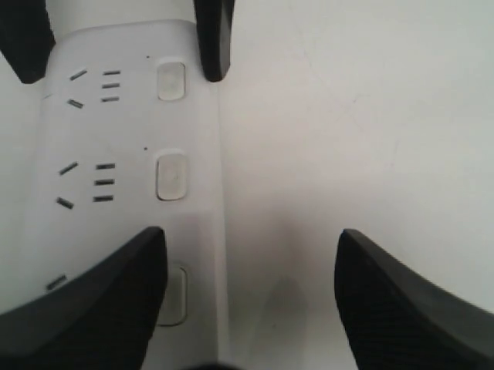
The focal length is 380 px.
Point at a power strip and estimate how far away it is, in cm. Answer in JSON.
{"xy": [127, 158], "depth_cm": 14.7}
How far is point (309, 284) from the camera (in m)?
0.153
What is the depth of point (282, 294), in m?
0.152
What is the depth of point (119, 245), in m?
0.136
